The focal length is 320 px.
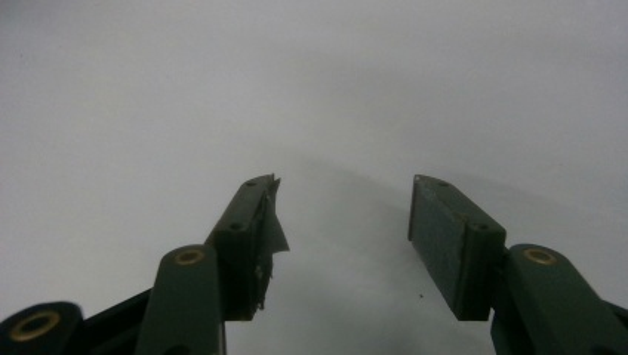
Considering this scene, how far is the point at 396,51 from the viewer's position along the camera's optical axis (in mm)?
147

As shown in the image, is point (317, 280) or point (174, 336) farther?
point (317, 280)

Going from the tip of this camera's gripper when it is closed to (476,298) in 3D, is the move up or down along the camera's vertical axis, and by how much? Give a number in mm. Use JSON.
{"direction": "down", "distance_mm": 20}

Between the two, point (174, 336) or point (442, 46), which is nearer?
point (174, 336)

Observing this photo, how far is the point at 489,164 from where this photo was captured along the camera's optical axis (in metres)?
0.129

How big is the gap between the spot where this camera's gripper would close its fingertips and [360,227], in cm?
2.7

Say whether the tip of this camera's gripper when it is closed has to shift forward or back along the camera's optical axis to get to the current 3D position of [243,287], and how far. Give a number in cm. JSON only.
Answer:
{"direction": "back", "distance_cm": 3.6}

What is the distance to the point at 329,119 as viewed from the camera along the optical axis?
0.145 metres

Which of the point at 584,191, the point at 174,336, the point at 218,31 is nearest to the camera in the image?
the point at 174,336

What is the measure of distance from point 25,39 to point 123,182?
0.119m

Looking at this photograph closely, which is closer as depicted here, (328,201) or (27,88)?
(328,201)

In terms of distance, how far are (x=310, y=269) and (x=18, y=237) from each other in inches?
5.83

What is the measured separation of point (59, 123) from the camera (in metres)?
0.171

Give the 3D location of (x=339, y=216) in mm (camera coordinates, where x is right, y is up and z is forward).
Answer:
(11, -17, 135)

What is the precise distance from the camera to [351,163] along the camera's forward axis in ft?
0.456

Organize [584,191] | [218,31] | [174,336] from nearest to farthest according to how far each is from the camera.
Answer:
1. [174,336]
2. [584,191]
3. [218,31]

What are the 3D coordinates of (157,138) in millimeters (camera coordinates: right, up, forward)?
(-77, 19, 159)

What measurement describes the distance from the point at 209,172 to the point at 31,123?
11.1cm

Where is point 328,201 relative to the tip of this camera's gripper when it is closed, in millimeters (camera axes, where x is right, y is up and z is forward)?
(-3, -4, 25)

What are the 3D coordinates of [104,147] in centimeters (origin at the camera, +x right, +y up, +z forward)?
(-10.6, 1.5, 16.3)

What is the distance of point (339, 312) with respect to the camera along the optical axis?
0.126 m

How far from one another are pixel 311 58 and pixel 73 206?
0.138 meters

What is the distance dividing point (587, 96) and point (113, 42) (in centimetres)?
23.0

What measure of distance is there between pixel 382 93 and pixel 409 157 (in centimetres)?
3.1

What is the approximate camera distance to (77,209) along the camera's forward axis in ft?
0.516

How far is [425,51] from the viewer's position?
0.144 m

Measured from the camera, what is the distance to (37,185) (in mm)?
164
